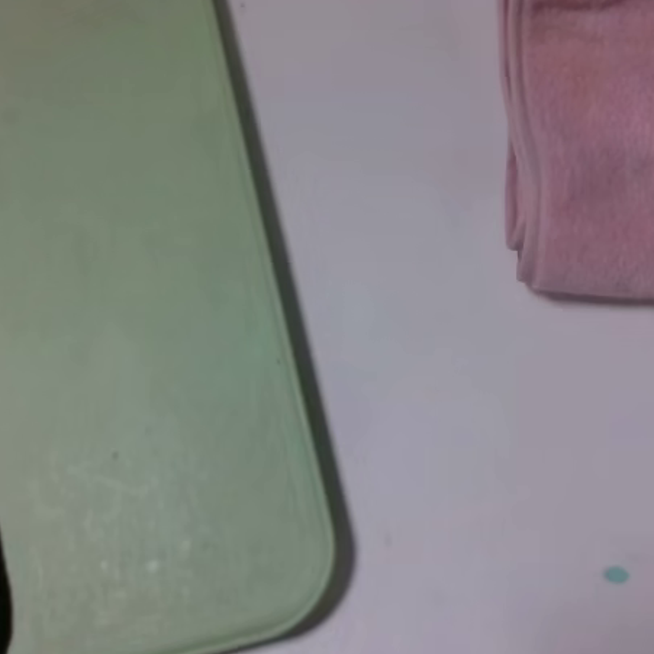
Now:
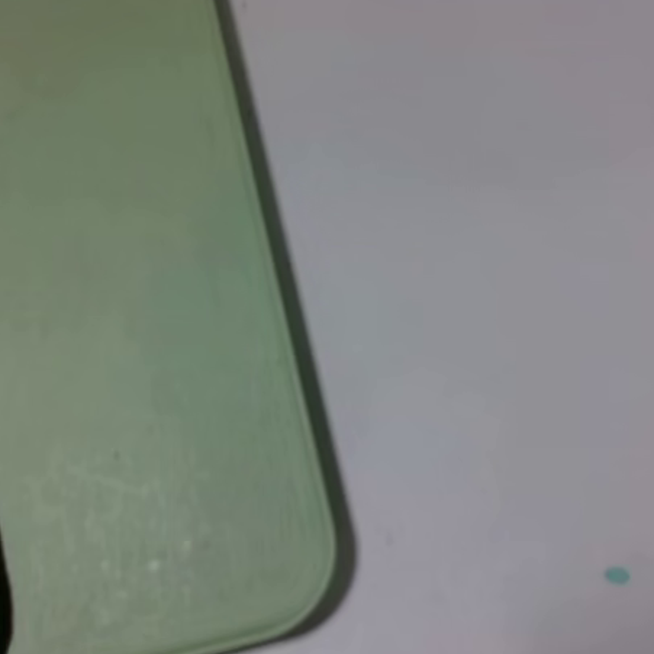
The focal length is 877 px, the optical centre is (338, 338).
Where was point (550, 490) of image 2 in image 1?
[604, 489]
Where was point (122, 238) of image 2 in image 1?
[166, 233]
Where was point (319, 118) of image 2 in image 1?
[363, 112]
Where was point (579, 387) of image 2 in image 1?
[633, 384]
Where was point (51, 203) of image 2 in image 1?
[93, 198]
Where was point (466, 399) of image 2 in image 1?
[517, 396]
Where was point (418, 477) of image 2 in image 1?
[469, 475]
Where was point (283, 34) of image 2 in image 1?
[325, 27]
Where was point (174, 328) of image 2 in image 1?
[220, 324]
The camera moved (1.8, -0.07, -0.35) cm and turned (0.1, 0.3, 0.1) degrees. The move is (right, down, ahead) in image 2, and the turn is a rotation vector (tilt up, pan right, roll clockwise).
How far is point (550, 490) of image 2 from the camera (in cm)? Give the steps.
In image 1: (604, 489)
Lens distortion: small
Without the rotation = (604, 489) rotated by (-0.1, -0.3, -0.1) degrees = (599, 490)
Parallax in x = 599 - 550 = 49 px
Pixels from centre = 599 - 338 = 261 px
Depth = (focal length * move right - pixels from centre * move ahead) / parallax = (877 * 1.8 - 261 * (-0.35)) / 49 = (1578.6 - (-91.35)) / 49 = 1669.95 / 49 = 34.1 cm
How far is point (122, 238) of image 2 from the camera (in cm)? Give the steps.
In image 1: (166, 233)
Lens distortion: small
Without the rotation = (166, 233) rotated by (-0.1, -0.3, -0.1) degrees = (161, 235)
Parallax in x = 161 - 122 = 39 px
Pixels from centre = 161 - 338 = -177 px
Depth = (focal length * move right - pixels from centre * move ahead) / parallax = (877 * 1.8 - (-177) * (-0.35)) / 39 = (1578.6 - 61.95) / 39 = 1516.65 / 39 = 38.9 cm
